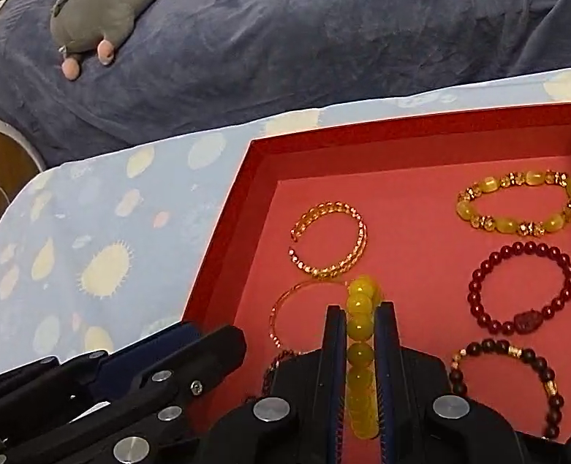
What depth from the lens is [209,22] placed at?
0.846 meters

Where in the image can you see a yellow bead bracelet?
[360,362]

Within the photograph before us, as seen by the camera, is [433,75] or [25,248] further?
[433,75]

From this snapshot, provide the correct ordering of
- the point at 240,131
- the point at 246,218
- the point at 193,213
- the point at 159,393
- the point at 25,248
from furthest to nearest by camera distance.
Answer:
the point at 25,248 → the point at 240,131 → the point at 193,213 → the point at 246,218 → the point at 159,393

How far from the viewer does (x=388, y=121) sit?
0.975 feet

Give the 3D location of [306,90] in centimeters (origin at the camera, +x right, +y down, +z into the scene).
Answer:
(3.6, -27.1, 84.5)

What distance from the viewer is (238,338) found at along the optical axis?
179 mm

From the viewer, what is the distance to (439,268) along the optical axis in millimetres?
271

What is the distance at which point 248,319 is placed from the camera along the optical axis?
313mm

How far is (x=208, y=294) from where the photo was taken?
29.5 centimetres

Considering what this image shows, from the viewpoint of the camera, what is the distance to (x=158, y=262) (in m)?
0.394

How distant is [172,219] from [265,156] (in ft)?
0.390

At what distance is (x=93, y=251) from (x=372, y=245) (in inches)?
11.93

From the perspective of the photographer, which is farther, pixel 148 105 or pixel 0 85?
pixel 0 85

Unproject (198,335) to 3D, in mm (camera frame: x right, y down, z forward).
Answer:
(-39, 46, 197)

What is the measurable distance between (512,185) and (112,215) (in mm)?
396

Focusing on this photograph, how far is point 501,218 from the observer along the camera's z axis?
26.1 cm

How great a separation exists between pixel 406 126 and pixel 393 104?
0.087 metres
